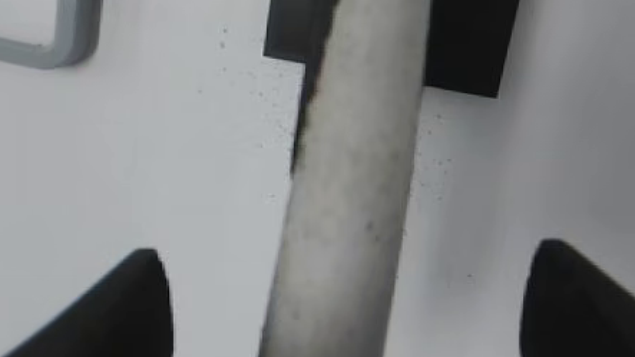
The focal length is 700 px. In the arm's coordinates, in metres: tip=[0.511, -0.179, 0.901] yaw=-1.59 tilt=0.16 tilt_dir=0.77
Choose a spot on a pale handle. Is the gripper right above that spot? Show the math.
Pale handle: pixel (353, 212)
Where the gripper would land: (348, 303)
Gap right in the image ≈ 0.003 m
Gap up in the image ≈ 0.024 m
Image right, in the arm's axes = (cos(yaw), sin(yaw)) = (cos(-1.59), sin(-1.59)) = (-0.019, -1.000)
Image up, in the arm's axes = (-sin(yaw), cos(yaw)) = (1.000, -0.019)
Move = gap right × image right + gap up × image up = 0.003 × (-0.019, -1.000) + 0.024 × (1.000, -0.019) = (0.024, -0.003) m
Target = tip + move = (0.511, -0.179) + (0.024, -0.003) = (0.535, -0.182) m
Length of the move = √(0.024² + (-0.003)²) = 0.024 m
Lined up (within 0.02 m)? 0.024 ≥ 0.02, so no
